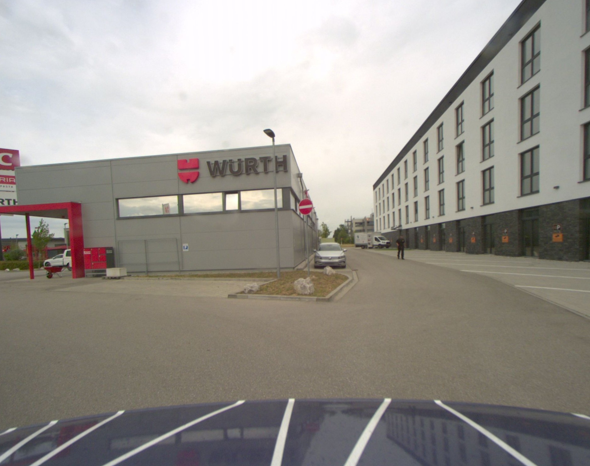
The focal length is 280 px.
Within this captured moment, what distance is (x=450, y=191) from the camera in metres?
26.7

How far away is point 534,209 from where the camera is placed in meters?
15.9

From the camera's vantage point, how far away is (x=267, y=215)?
50.0 feet

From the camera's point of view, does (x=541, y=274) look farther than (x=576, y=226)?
No

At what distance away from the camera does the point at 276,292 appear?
840 centimetres

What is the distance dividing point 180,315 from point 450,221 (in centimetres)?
2639

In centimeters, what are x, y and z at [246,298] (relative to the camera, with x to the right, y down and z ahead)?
(-138, 187, 790)

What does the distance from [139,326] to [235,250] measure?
9.36 m

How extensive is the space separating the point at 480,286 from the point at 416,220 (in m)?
30.2

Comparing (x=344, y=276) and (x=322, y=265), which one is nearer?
(x=344, y=276)

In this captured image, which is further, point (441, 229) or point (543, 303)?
point (441, 229)

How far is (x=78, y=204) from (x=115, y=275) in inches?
211

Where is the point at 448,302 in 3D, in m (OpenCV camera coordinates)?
(3.82, 1.76, 7.01)

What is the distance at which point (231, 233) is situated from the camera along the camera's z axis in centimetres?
1538

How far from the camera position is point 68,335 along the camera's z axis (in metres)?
5.66

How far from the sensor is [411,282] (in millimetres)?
10686

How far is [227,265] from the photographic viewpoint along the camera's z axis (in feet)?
50.4

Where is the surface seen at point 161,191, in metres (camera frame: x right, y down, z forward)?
(-7.37, -2.23, 15.88)

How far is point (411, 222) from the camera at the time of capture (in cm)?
3890

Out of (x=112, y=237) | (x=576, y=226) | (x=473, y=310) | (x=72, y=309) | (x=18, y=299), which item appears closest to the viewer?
(x=473, y=310)

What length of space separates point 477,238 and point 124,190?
24399 millimetres

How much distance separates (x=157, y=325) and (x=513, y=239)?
795 inches

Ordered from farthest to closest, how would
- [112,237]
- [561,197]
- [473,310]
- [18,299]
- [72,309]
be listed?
[112,237] → [561,197] → [18,299] → [72,309] → [473,310]
